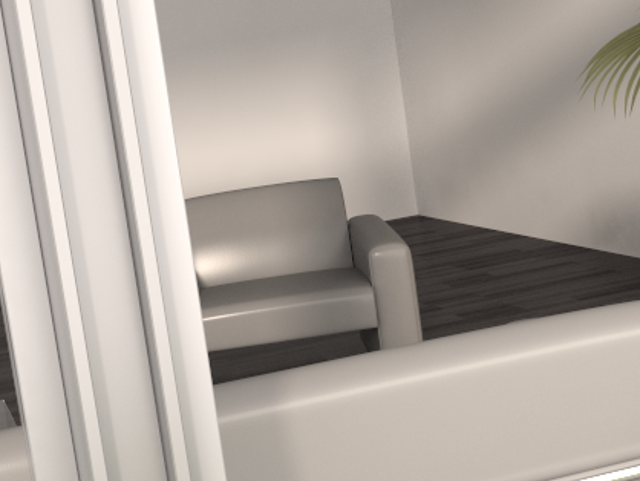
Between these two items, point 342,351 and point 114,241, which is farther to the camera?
point 342,351

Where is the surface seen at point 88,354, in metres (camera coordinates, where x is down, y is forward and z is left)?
(0.13, 1.58, 0.27)

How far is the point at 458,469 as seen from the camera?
2412 mm

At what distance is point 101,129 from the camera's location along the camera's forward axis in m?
1.61

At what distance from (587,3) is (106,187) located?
212 inches

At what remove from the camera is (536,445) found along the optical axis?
2454mm

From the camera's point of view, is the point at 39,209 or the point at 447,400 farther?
the point at 447,400

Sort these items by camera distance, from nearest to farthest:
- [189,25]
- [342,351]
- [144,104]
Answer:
[144,104]
[342,351]
[189,25]

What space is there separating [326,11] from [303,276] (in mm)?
4099

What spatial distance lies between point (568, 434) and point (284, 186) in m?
2.97

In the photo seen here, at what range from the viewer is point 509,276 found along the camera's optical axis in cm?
660

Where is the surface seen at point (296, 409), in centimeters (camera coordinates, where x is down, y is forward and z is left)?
(28, 224, 4)

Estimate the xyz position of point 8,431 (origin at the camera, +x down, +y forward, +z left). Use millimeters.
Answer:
(307, 2151, 500)

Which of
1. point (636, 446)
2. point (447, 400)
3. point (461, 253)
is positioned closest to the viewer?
point (447, 400)

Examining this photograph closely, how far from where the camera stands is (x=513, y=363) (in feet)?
7.75

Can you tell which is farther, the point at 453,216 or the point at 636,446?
the point at 453,216

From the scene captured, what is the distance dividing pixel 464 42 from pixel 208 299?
371cm

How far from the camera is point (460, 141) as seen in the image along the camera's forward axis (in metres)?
8.28

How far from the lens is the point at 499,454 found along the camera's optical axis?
7.98 ft

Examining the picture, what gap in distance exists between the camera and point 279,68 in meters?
8.69

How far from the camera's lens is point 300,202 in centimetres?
528

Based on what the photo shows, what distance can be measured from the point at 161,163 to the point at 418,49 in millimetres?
7111

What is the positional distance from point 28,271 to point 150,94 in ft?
0.89
